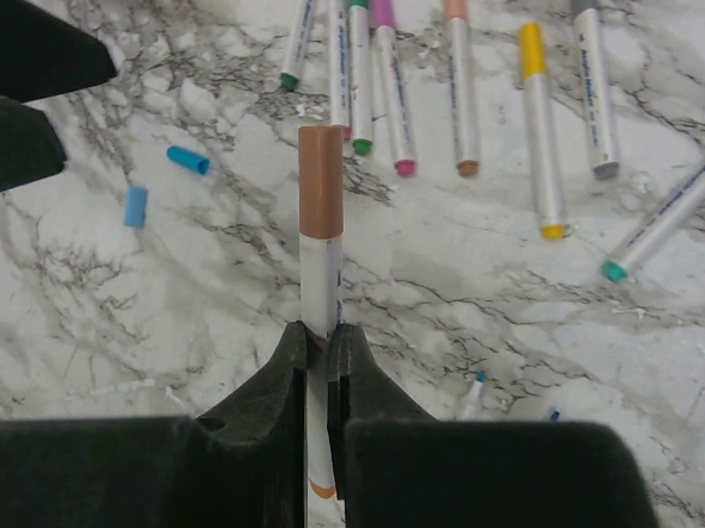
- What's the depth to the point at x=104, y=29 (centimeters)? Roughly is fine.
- It's roughly 37 cm from the lens.
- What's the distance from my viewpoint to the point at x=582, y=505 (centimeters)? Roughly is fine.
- The point at x=582, y=505 sits about 3 cm away.
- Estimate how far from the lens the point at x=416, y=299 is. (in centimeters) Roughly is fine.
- Estimated at 29 cm.
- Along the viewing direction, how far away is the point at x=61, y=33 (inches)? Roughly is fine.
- Roughly 7 in.
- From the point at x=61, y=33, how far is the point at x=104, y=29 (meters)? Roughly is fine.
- Approximately 0.25 m.
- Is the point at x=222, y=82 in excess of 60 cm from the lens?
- no
